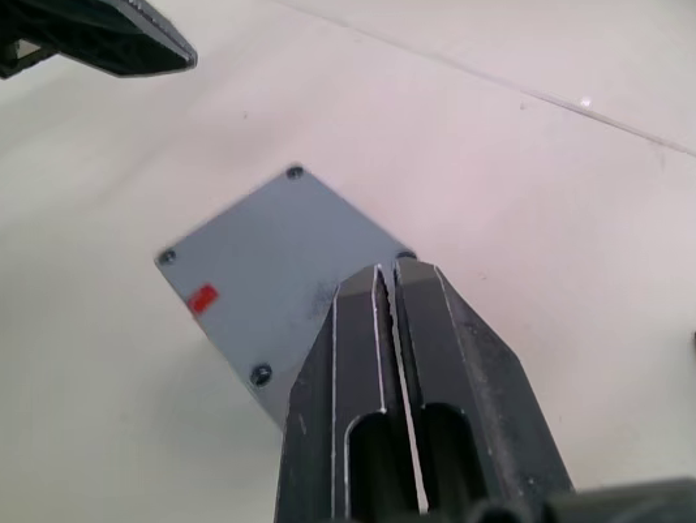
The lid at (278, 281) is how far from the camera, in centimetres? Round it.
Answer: 16 centimetres
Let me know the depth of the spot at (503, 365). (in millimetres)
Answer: 68 millimetres
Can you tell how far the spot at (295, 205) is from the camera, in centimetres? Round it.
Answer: 18 centimetres
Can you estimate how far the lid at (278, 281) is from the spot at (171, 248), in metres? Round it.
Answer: 0.04 metres
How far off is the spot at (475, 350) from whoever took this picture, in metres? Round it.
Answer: 0.07 metres
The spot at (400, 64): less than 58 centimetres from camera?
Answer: yes
